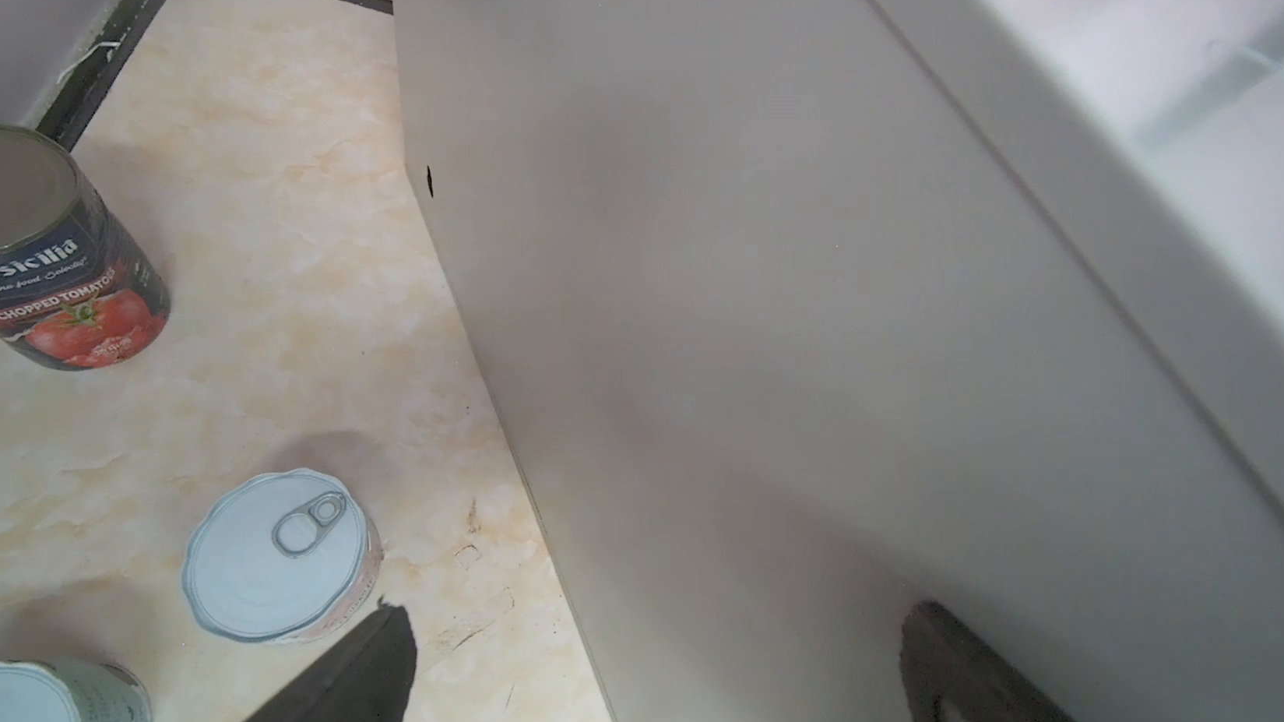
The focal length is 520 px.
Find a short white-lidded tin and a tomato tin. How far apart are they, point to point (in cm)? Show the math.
Short white-lidded tin: at (284, 546), depth ≈ 25.1 cm
Tomato tin: at (61, 273), depth ≈ 25.6 cm
Gap across the image ≈ 16.7 cm
Depth gap = 25.6 − 25.1 = 0.5 cm
Distance = √(gap across the image² + depth gap²) = √(16.7² + 0.5²) = 16.7 cm
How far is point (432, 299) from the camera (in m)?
0.398
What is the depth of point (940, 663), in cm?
8.4
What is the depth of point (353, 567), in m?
0.256
